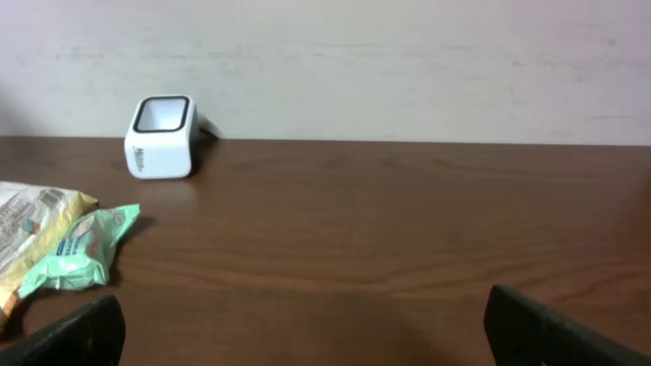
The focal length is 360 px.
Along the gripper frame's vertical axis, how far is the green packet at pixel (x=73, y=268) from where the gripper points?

113 mm down.

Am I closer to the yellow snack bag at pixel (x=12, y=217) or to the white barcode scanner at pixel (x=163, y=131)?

The yellow snack bag.

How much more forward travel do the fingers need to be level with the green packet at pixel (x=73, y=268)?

Roughly 177 mm.

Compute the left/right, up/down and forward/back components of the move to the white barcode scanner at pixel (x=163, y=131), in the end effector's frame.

184 mm to the left, 49 mm down, 398 mm forward.

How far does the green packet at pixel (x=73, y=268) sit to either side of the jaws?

194 mm to the left.

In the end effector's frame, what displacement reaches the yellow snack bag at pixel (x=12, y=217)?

269 mm to the left, 85 mm down, 217 mm forward.

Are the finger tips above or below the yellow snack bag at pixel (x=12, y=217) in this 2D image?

Below.

